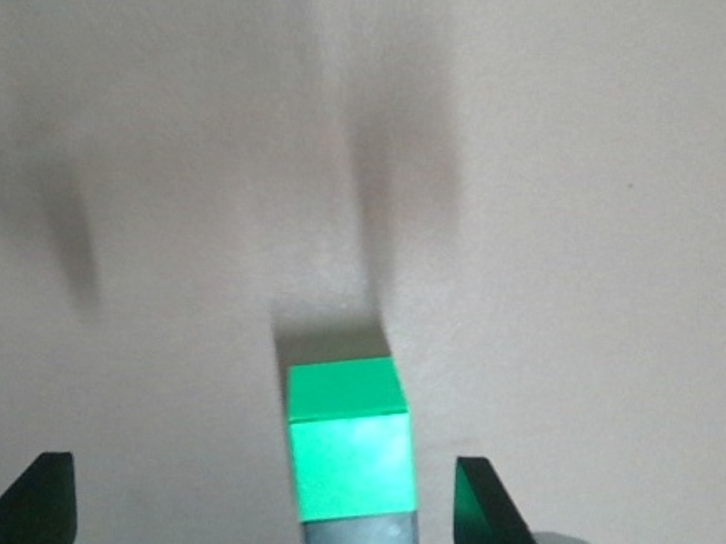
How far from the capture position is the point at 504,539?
0.119 m

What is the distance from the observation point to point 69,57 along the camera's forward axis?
0.570 feet

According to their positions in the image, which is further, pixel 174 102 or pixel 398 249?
pixel 398 249

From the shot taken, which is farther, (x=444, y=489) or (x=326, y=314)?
(x=444, y=489)

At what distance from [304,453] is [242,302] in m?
0.051

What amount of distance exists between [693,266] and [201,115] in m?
0.162

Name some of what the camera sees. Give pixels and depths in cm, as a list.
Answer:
- green cube (347, 438): 17.9 cm

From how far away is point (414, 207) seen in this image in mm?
201

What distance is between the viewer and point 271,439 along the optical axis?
216mm

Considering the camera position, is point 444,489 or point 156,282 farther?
point 444,489

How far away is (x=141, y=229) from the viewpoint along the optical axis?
0.627 feet

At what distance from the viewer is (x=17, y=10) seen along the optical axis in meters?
0.168

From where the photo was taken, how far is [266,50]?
18.0 centimetres

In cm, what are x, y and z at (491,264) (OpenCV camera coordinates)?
(4.0, -0.3, 21.0)

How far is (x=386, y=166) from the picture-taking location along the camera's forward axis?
19.7 cm

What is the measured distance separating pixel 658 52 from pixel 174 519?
0.703 feet

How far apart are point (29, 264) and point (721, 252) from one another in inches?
8.60

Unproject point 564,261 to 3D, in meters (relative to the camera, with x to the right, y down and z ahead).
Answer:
(0.064, -0.004, 0.212)
